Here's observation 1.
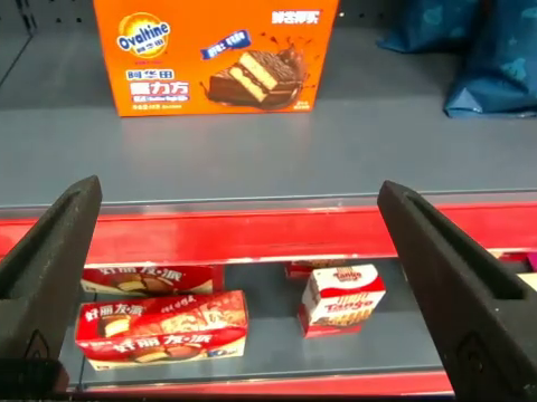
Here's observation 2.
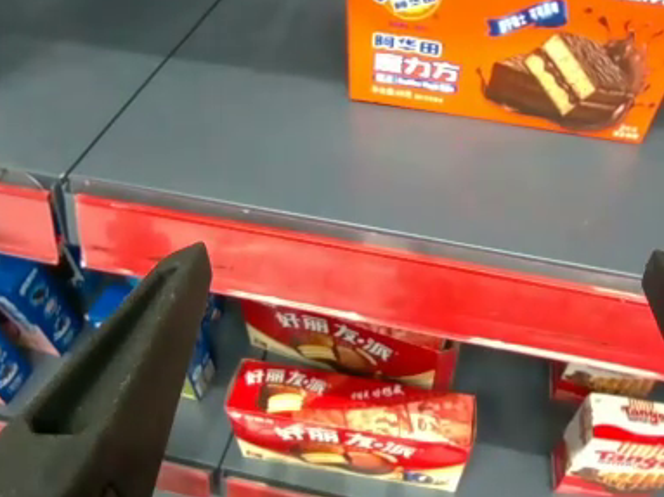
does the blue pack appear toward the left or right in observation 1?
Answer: right
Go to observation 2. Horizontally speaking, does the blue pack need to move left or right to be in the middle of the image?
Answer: right
